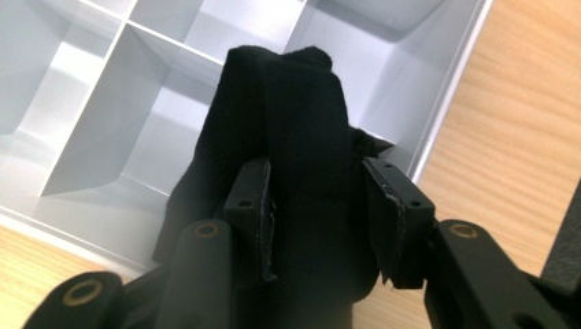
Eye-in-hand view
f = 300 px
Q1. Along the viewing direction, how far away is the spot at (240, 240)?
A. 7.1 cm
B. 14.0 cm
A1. A. 7.1 cm

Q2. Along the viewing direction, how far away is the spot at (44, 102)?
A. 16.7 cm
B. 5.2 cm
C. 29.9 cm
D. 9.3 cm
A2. A. 16.7 cm

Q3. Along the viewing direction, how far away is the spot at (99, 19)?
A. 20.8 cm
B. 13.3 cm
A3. B. 13.3 cm

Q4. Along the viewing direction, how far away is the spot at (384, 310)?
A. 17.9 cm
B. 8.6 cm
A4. A. 17.9 cm

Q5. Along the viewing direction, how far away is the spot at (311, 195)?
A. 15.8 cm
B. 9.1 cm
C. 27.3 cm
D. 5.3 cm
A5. B. 9.1 cm

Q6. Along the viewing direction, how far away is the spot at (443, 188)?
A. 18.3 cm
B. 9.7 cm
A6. A. 18.3 cm

